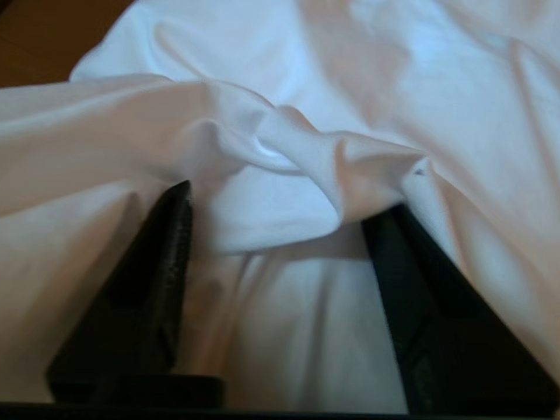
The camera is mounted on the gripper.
### Not the pixel distance, the real one: how far is the spot at column 49, row 76 from the spot at column 556, row 121? Give it in inches. Digits only.
37.0

### The spot at column 538, row 43 and the spot at column 30, row 41: which of them is farther from the lens?
spot at column 30, row 41

### Seen from the camera, which is farther off, the spot at column 49, row 76 or the spot at column 556, row 121?
spot at column 49, row 76

### Estimate the distance that separates the spot at column 408, row 94 and the spot at column 6, row 60. Give it in inches. Digits only.
37.7

### Is the spot at column 6, row 60 out past 10 inches from the camera? (yes/no)
yes

